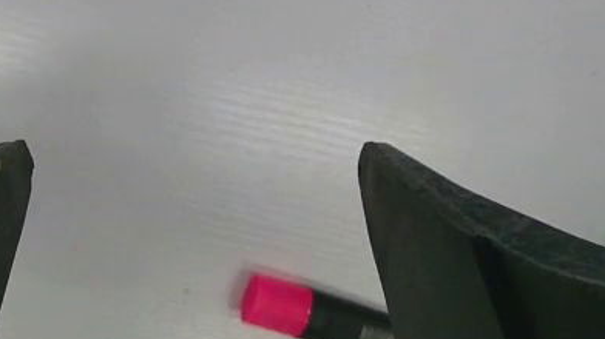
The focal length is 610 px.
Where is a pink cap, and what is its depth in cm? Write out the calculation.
Position in the image: (277, 305)
Opposite edges: (245, 296), (309, 313)
Size in the image = sqrt((309 - 245)^2 + (313 - 296)^2) = 66 px
True size ≈ 3.5 cm
Depth = focal length * true size / size in the image = 610 * 3.5 / 66 = 32.3 cm
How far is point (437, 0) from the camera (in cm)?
35.0
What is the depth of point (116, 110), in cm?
30.2
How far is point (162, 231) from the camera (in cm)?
30.9
